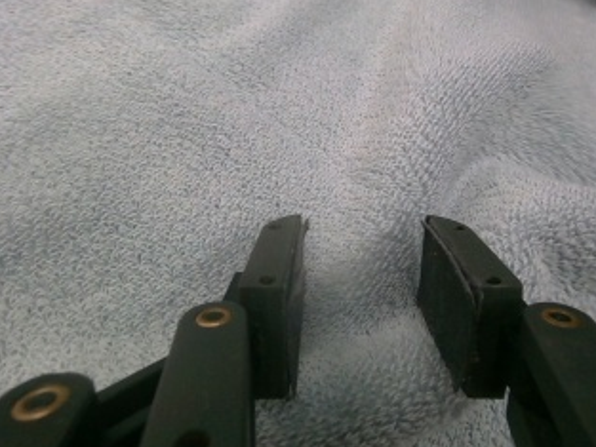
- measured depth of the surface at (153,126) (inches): 5.7
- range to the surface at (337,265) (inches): 4.4
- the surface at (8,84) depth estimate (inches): 5.7
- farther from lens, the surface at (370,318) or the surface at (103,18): surface at (103,18)
